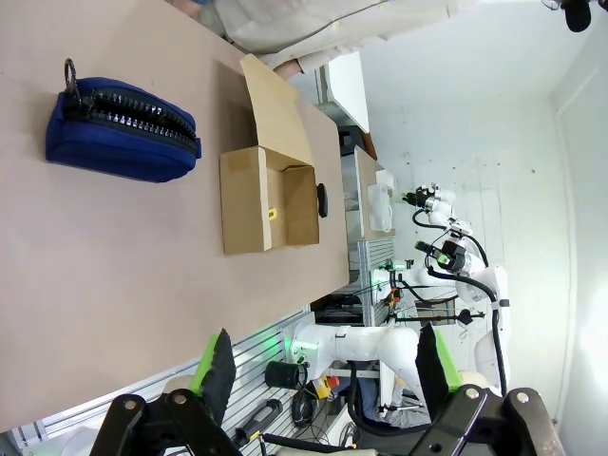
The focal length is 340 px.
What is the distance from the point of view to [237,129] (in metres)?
0.663

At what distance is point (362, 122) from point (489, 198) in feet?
7.254

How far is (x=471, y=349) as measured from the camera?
324.9 centimetres

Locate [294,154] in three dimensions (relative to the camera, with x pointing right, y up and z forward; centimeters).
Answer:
(-1.9, 16.2, 69.5)

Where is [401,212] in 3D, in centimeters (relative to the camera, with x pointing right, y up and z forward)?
(99.3, 21.3, 341.8)

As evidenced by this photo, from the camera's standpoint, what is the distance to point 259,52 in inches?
29.97

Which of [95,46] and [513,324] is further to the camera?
[513,324]

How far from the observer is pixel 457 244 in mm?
992

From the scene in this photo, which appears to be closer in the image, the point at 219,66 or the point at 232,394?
the point at 219,66

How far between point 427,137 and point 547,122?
1334 millimetres

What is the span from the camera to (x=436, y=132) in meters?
3.265

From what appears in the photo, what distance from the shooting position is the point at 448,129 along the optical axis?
3.210 metres

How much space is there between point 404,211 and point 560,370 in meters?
2.579

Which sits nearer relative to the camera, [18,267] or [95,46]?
[18,267]

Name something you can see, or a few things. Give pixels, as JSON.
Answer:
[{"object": "stapler", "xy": [321, 200]}]

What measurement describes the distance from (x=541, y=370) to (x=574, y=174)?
83.86 inches

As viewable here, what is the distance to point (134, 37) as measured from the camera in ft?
1.366

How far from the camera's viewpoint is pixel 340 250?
45.49 inches
